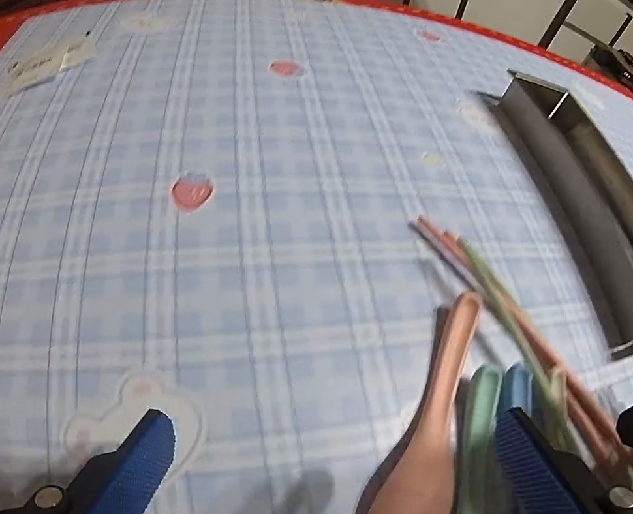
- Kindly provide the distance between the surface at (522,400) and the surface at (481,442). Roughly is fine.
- approx. 0.03m
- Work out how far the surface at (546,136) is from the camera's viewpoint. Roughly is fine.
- approx. 0.31m
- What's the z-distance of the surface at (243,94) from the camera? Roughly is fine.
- approx. 0.29m
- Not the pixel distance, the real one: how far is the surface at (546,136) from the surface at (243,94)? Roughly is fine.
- approx. 0.26m
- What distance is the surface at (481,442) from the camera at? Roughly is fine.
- approx. 0.17m
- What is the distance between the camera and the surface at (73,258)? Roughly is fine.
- approx. 0.19m
